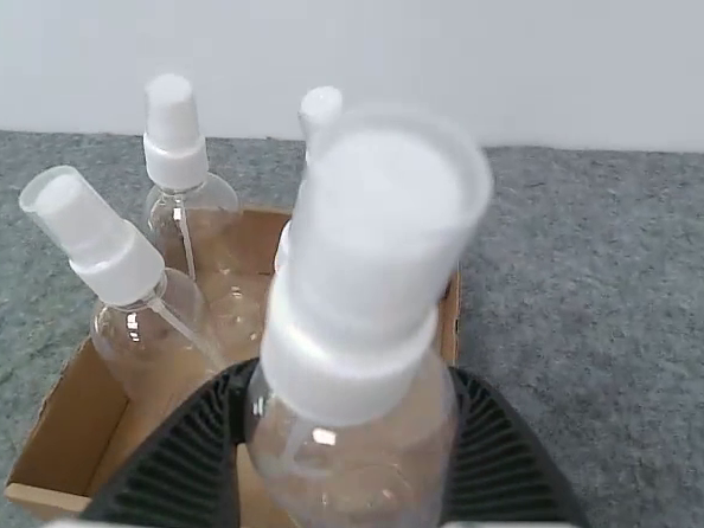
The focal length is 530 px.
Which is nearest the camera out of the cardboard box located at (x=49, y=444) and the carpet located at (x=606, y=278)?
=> The closer one is the cardboard box.
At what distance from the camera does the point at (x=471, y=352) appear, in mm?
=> Close to 283 mm.
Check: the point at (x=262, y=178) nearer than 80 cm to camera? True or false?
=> true
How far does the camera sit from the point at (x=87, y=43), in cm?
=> I'd estimate 36.5 cm.
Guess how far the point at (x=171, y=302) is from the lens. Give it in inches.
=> Somewhere near 7.1 in.
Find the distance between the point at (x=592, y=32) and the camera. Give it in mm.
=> About 334 mm.
